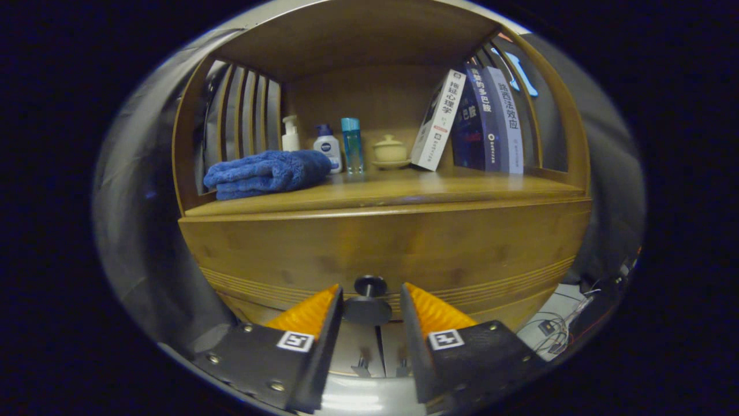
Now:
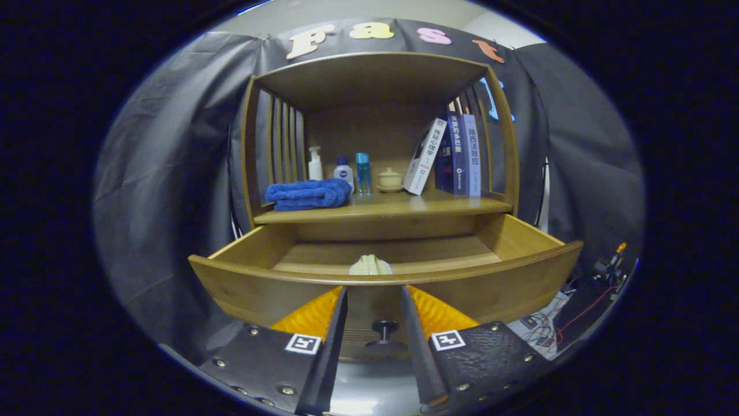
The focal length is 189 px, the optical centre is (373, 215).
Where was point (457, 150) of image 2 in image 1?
[486, 109]
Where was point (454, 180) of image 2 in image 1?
[484, 151]
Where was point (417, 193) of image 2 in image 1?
[430, 167]
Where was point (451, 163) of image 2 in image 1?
[479, 126]
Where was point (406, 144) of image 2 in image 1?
[413, 109]
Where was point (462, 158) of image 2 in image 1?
[493, 120]
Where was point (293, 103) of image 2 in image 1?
[266, 72]
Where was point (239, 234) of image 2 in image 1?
hidden
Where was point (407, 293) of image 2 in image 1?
on the gripper
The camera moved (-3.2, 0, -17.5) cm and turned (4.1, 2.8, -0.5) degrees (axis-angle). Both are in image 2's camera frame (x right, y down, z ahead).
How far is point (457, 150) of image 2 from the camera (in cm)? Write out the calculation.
Same point in image 1: (486, 109)
Lens distortion: too large to triangulate
Estimated depth ≈ 43.7 cm
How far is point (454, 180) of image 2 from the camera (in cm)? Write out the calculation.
Same point in image 1: (484, 151)
Lens distortion: too large to triangulate
Estimated depth ≈ 46.5 cm
